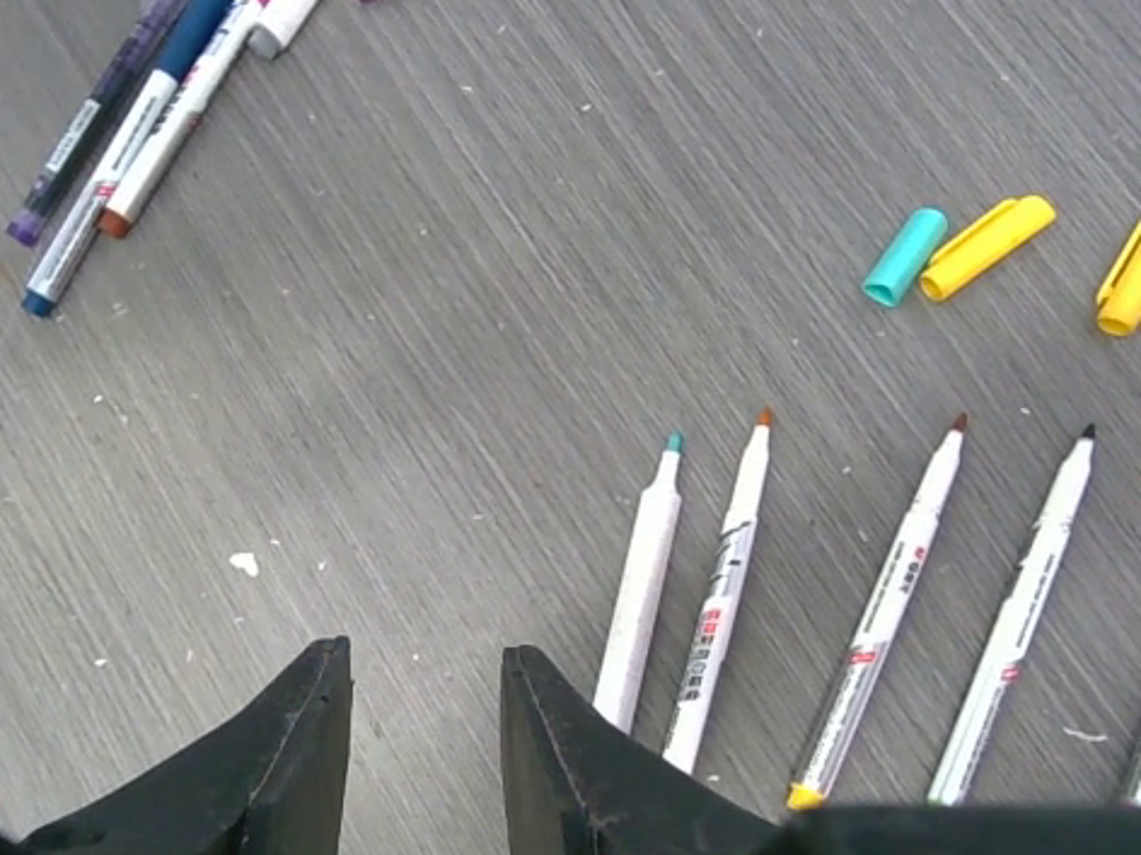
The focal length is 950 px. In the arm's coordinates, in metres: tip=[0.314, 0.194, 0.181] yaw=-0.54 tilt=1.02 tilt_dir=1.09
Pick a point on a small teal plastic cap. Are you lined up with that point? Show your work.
Small teal plastic cap: at (924, 230)
Where the gripper would land, going straight down: (482, 673)
Error right in the image: about 0.143 m
Error up in the image: about 0.138 m
Image right, in the arm's axes = (cos(yaw), sin(yaw)) = (cos(-0.54), sin(-0.54)) = (0.858, -0.514)
Image up, in the arm's axes = (-sin(yaw), cos(yaw)) = (0.514, 0.858)
Move = error right * image right + error up * image up = 0.143 * (0.858, -0.514) + 0.138 * (0.514, 0.858) = (0.194, 0.045) m
Goal = tip + move = (0.314, 0.194) + (0.194, 0.045) = (0.508, 0.239) m
Length of the move = sqrt(0.194^2 + 0.045^2) = 0.199 m
Lined up (within 0.02 m)? 0.199 >= 0.02, so no
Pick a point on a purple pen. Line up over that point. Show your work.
Purple pen: at (71, 150)
Where the gripper would land, going straight down: (482, 673)
Error right in the image: about -0.149 m
Error up in the image: about 0.190 m
Image right, in the arm's axes = (cos(yaw), sin(yaw)) = (cos(-0.54), sin(-0.54)) = (0.858, -0.514)
Image up, in the arm's axes = (-sin(yaw), cos(yaw)) = (0.514, 0.858)
Move = error right * image right + error up * image up = -0.149 * (0.858, -0.514) + 0.190 * (0.514, 0.858) = (-0.030, 0.240) m
Goal = tip + move = (0.314, 0.194) + (-0.030, 0.240) = (0.284, 0.434) m
Length of the move = sqrt((-0.030)^2 + 0.240^2) = 0.242 m
Lined up before moving (within 0.02 m)? 0.242 >= 0.02, so no
